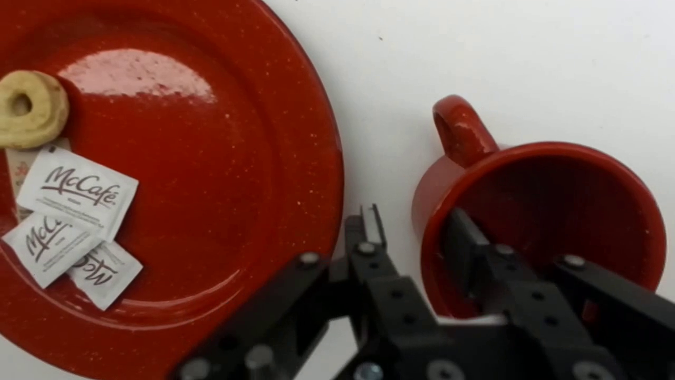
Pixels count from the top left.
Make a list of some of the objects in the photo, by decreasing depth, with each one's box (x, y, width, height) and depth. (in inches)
white sugar packet: [68, 242, 74, 68]; 9.8 in
white sugar packet: [2, 213, 100, 76]; 9.6 in
white sugar packet: [5, 138, 66, 84]; 9.6 in
white sugar packet: [17, 145, 121, 97]; 9.4 in
red plate: [0, 0, 343, 379]; 9.1 in
beige ring cookie: [0, 71, 69, 78]; 8.7 in

